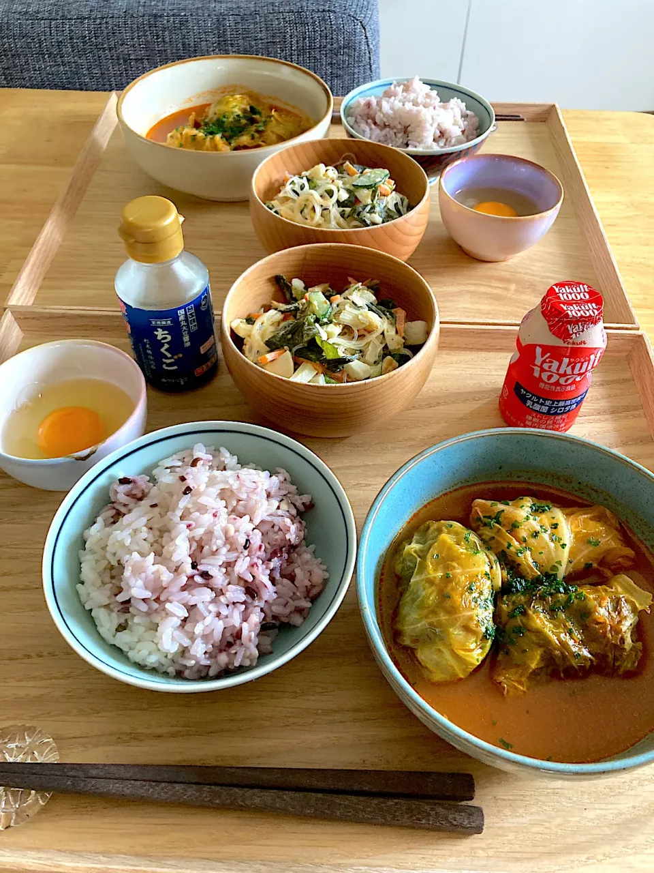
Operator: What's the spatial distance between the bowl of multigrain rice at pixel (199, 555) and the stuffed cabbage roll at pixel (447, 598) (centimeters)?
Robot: 10.9cm
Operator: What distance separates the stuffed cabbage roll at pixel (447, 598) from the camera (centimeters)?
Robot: 37.5cm
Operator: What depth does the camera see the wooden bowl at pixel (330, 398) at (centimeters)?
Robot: 42.9cm
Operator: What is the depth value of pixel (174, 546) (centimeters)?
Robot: 38.7cm
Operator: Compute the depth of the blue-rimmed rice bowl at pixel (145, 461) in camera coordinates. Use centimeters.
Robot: 42.8cm
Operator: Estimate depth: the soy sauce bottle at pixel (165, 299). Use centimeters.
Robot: 45.5cm
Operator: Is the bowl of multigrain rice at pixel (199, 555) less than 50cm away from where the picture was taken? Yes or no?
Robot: Yes
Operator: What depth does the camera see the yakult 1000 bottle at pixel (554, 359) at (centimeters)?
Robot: 42.7cm
